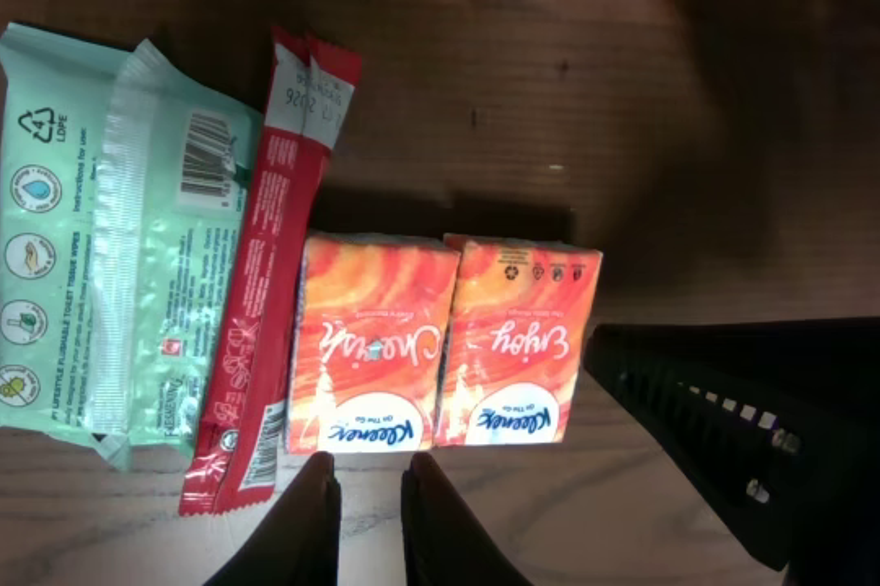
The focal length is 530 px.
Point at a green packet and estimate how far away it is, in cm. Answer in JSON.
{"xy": [127, 140], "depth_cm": 14.4}
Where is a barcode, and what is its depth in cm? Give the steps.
Position in the image: (266, 450)
Endpoints: (257, 485), (283, 403)
Size in the image = sqrt((283 - 257)^2 + (485 - 403)^2) = 86 px
Physical size: about 3.0 cm
Depth = focal length * physical size / size in the image = 530 * 3.0 / 86 = 18.5 cm
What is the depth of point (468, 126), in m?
0.187
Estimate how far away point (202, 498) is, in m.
0.167
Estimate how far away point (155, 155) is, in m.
0.146
